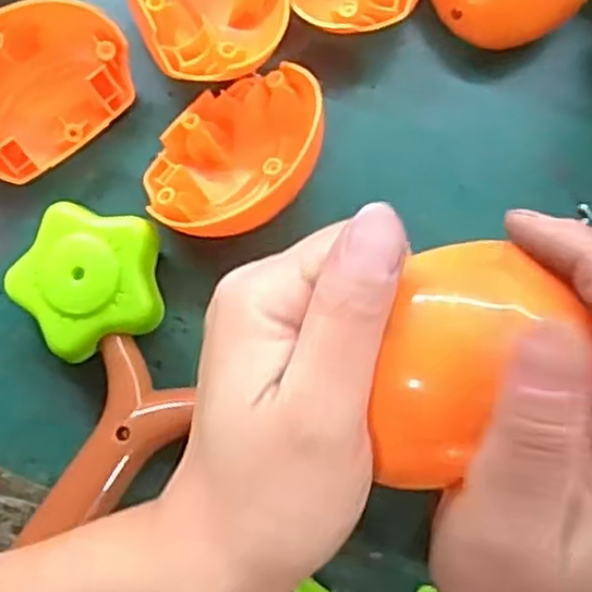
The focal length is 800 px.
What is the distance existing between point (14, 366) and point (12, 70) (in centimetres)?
14.3

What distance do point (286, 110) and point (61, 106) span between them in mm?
113

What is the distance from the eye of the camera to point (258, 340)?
0.202m

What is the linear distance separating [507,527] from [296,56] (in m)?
0.268

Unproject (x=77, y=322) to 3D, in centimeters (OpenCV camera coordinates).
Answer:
(-9.4, 1.1, 33.9)

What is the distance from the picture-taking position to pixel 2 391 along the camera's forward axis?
14.31 inches

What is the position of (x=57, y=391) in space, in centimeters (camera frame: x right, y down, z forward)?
(-11.0, 4.4, 36.6)

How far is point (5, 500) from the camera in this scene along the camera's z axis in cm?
36.2

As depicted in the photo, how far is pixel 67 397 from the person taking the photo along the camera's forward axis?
367mm

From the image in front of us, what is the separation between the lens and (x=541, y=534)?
0.640 ft

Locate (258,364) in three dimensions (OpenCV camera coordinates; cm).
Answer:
(-0.9, 1.7, 19.9)

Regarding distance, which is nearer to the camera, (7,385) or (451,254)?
(451,254)

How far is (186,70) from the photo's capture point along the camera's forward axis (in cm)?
35.4

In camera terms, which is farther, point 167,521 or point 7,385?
point 7,385

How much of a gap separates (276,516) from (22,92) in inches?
10.70

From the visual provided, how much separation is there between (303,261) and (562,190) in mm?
226

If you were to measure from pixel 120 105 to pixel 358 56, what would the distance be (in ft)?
0.407

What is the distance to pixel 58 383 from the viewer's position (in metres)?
0.366

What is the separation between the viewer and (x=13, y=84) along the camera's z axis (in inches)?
14.86

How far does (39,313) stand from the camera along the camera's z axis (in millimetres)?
341
